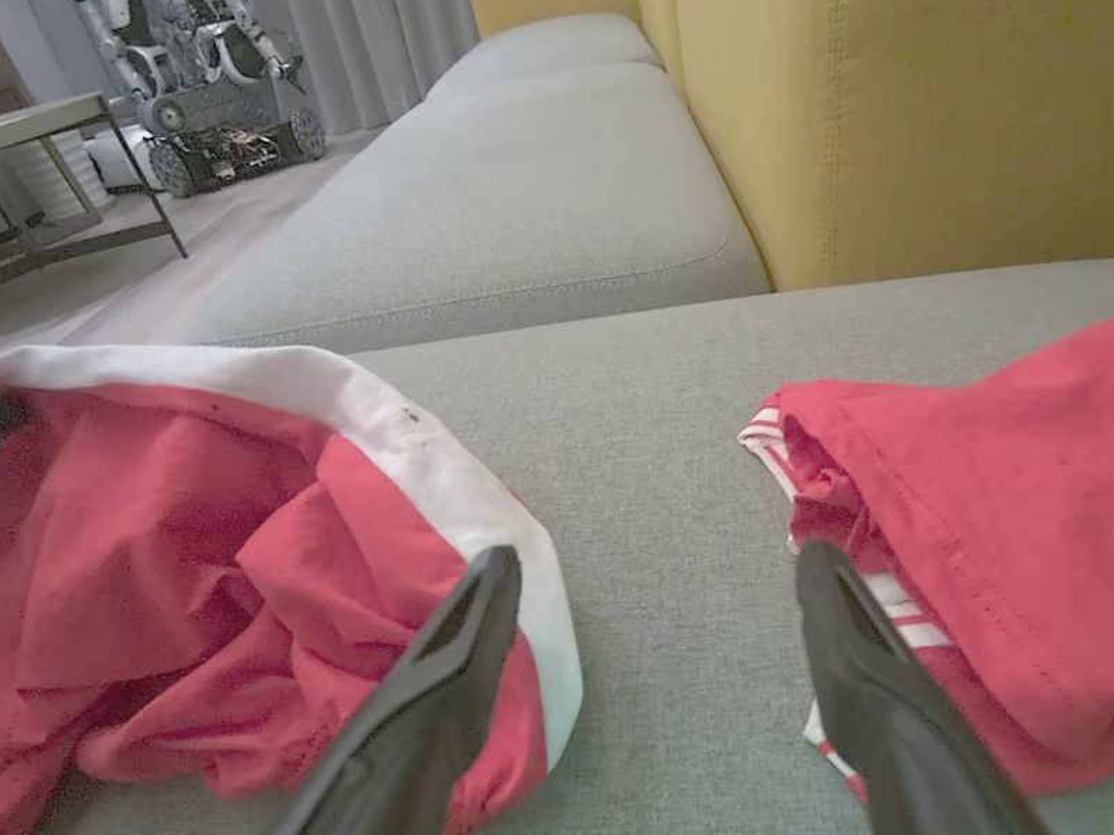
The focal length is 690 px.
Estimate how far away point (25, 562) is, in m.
0.208
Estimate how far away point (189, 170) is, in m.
2.771
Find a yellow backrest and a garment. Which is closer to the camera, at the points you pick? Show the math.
Yellow backrest: at (942, 91), depth ≈ 46.5 cm
Garment: at (170, 565), depth ≈ 19.3 cm
Compare the depths: 19.3 < 46.5
Closer to the camera: garment
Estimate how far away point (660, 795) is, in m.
0.189
